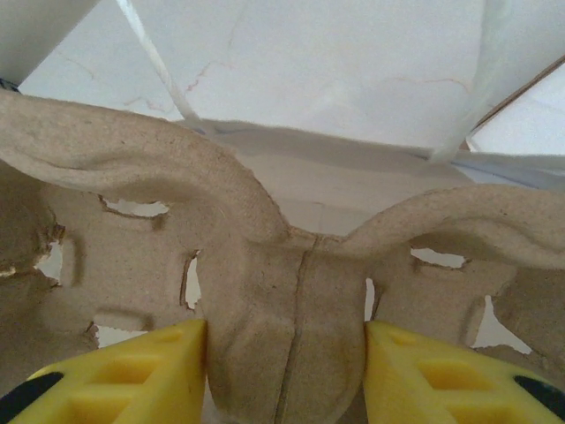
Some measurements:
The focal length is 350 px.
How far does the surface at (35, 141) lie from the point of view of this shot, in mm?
70

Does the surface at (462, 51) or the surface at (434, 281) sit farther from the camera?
surface at (462, 51)

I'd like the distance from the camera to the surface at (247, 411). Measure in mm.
85

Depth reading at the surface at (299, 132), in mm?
384

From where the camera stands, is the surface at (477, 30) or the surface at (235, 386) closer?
surface at (235, 386)

